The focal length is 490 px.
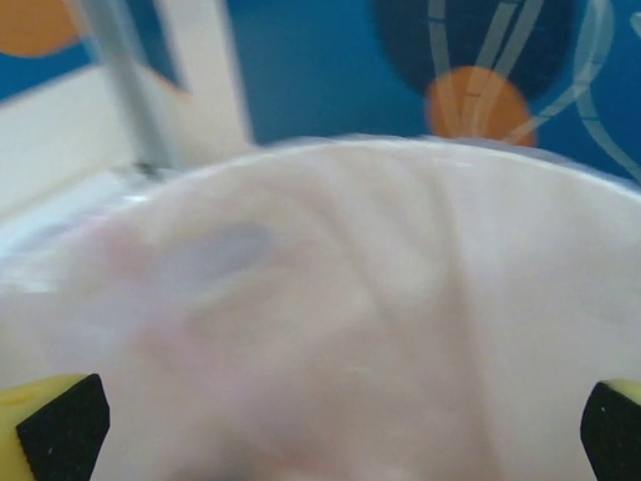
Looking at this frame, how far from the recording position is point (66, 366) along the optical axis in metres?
0.17

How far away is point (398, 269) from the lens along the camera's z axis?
0.675ft

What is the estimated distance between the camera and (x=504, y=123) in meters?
0.22

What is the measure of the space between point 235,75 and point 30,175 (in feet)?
1.10

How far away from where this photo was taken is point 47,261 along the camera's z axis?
0.15 m

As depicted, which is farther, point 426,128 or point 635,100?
point 426,128

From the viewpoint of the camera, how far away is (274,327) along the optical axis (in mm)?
230

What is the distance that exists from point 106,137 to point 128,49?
5.04 inches

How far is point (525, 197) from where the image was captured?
165 millimetres

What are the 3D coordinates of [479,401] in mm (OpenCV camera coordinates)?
(81, 82, 247)

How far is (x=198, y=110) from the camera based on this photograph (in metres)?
0.51

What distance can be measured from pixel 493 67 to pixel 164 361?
188 mm

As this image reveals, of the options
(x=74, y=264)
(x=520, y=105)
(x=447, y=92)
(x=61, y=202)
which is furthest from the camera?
(x=61, y=202)

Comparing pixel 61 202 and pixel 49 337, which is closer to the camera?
pixel 49 337

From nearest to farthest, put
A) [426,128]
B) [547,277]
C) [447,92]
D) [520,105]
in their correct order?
1. [547,277]
2. [520,105]
3. [447,92]
4. [426,128]

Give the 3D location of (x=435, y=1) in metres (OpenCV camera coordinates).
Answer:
(0.052, -0.108, 0.215)

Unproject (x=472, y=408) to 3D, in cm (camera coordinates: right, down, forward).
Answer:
(8.0, 8.8, 25.5)

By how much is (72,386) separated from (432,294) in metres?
0.15

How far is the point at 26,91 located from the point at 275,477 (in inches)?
19.10

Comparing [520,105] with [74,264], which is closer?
[74,264]

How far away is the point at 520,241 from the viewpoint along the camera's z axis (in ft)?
0.58

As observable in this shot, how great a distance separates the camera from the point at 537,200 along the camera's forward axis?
0.16 meters

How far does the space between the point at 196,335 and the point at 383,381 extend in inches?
4.61
